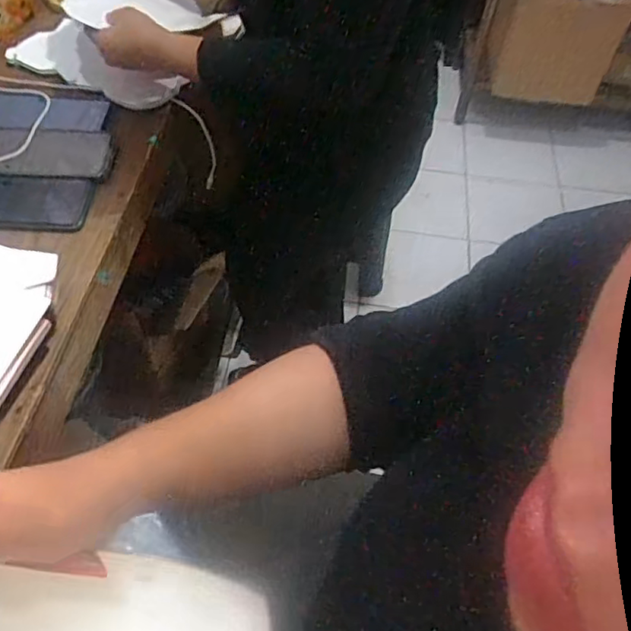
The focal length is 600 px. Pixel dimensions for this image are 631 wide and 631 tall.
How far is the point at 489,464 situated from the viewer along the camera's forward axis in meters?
0.355

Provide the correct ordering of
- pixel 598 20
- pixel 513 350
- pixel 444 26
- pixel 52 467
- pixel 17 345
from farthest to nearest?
pixel 444 26 → pixel 598 20 → pixel 17 345 → pixel 513 350 → pixel 52 467

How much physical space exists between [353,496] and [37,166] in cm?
49.7

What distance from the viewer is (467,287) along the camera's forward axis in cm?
35.5

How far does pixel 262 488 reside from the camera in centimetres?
36.3

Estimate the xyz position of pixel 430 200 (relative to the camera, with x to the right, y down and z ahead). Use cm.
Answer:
(32.7, -32.8, 170.9)

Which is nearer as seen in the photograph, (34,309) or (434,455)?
(434,455)

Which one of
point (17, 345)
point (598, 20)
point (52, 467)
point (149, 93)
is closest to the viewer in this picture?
point (52, 467)

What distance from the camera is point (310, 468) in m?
0.372

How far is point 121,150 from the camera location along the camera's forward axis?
659 millimetres

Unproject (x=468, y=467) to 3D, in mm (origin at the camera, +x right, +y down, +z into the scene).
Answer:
(90, 90, 358)

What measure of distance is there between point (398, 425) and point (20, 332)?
1.058 feet

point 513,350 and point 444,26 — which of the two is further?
point 444,26

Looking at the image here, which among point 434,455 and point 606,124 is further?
point 606,124

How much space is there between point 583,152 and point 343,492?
1.520m

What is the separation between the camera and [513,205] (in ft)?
5.642

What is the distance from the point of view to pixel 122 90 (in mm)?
720

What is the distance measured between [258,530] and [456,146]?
4.909ft

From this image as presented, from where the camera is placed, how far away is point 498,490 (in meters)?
0.351

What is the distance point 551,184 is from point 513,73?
0.321 metres

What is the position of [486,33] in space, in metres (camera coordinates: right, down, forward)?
(0.427, -0.702, 1.497)

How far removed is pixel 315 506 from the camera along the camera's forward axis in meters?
0.364

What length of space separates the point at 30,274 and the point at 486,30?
1365 mm
